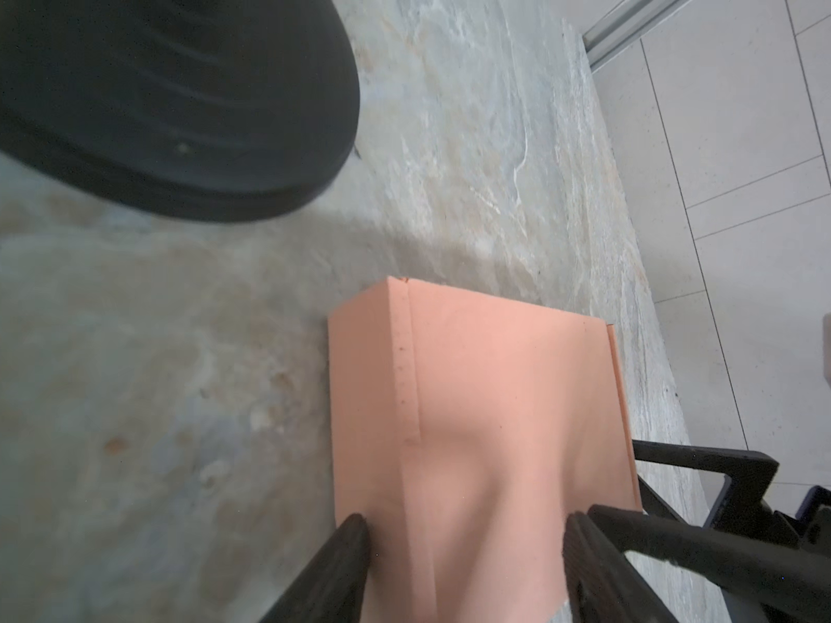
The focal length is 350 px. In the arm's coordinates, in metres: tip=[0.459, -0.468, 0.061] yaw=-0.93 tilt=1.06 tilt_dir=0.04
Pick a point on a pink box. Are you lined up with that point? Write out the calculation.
Pink box: at (498, 404)
Spot straight below the gripper: (457, 532)
Error right in the image ≈ 0.017 m
Error up in the image ≈ 0.034 m
Image right, in the arm's axes = (cos(yaw), sin(yaw)) = (cos(-0.93), sin(-0.93)) = (0.598, -0.802)
Image up, in the arm's axes = (-sin(yaw), cos(yaw)) = (0.802, 0.598)
Move = error right × image right + error up × image up = 0.017 × (0.598, -0.802) + 0.034 × (0.802, 0.598) = (0.037, 0.007) m
Goal = tip + move = (0.459, -0.468) + (0.037, 0.007) = (0.496, -0.461) m
Length of the move = √(0.037² + 0.007²) = 0.038 m
Lined up (within 0.02 m)? 0.038 ≥ 0.02, so no
